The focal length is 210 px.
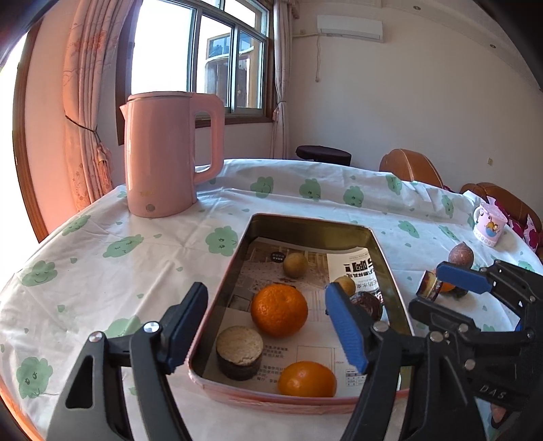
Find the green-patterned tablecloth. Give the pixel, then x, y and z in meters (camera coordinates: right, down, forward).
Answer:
(101, 244), at (-0.248, 0.019, 0.241)

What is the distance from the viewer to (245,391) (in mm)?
82

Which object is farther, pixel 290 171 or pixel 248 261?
pixel 290 171

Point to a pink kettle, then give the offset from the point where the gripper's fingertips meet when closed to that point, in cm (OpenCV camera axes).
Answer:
(166,152), offset (-15.9, -16.3, 16.0)

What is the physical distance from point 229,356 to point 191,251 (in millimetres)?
162

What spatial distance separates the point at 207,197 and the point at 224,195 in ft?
0.116

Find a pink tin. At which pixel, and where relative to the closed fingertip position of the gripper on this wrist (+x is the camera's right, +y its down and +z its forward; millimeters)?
[222,285], offset (-32, 5, 20)

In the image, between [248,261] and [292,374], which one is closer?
[292,374]

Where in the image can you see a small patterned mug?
[490,225]

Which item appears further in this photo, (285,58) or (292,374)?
(285,58)

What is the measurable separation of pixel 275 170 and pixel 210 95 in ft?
0.659

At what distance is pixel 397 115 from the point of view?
1751 mm

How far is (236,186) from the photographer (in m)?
0.406

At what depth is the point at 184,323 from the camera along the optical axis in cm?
8.3

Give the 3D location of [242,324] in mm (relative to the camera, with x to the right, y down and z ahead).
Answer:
(-20, 80, 167)

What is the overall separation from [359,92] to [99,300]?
2.685 m

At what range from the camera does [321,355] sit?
0.143 metres

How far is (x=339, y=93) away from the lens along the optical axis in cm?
192.5

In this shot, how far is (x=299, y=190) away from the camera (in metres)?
0.407

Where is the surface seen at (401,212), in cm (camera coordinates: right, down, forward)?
(29.7, -4.2, 38.1)

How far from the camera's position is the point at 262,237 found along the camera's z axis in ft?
0.881
